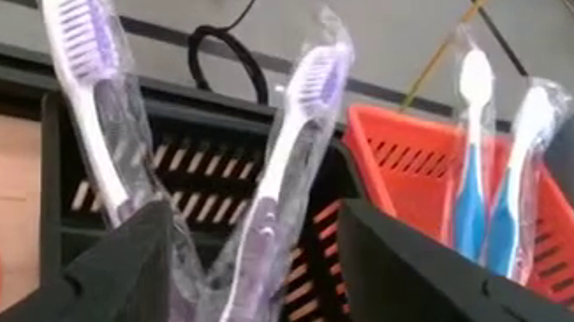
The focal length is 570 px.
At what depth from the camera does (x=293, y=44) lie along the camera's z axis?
6.698ft

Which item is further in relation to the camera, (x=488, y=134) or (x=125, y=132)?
(x=488, y=134)

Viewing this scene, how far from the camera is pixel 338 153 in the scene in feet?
0.714

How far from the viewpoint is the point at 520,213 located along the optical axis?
0.808 ft

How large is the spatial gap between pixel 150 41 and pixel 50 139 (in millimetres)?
1564

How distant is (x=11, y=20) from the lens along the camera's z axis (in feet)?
4.576

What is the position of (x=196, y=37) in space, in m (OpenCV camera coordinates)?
(-0.247, -0.333, 1.507)

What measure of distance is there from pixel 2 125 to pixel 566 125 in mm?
252

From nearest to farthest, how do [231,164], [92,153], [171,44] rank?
[92,153] → [231,164] → [171,44]

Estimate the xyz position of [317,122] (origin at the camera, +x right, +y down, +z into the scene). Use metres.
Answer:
(0.010, -0.014, 0.199)

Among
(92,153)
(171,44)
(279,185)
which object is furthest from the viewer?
(171,44)

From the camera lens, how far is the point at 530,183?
0.259 metres

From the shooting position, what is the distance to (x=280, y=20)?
2.099 m

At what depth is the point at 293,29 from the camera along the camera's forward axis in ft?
6.922

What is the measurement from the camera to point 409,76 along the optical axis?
235.0cm

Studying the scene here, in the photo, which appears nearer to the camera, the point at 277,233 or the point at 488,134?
the point at 277,233

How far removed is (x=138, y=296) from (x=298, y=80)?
142 millimetres

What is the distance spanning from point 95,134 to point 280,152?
0.062m

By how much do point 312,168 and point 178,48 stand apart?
5.156 feet

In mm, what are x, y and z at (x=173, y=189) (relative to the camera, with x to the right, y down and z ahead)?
(-42, 10, 204)

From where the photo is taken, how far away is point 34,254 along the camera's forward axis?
7.14 inches

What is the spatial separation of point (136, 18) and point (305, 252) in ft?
5.215
